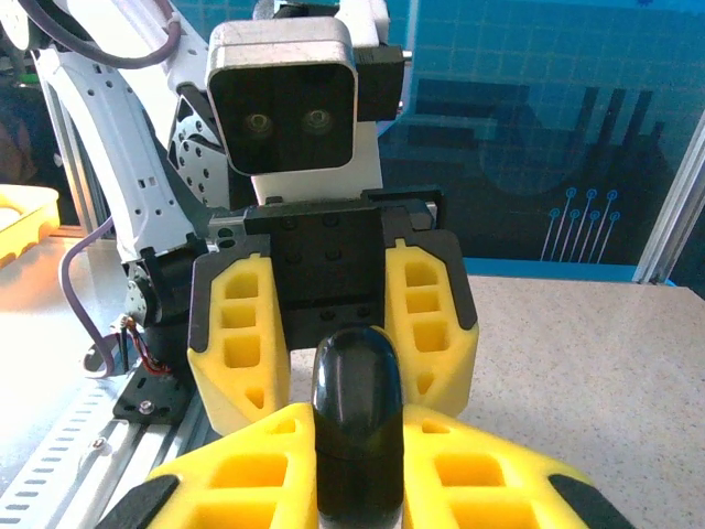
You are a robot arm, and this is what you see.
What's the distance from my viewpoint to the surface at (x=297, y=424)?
approx. 81 millimeters
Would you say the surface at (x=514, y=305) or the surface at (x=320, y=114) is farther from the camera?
the surface at (x=514, y=305)
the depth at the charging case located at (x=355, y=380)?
approx. 88 millimeters
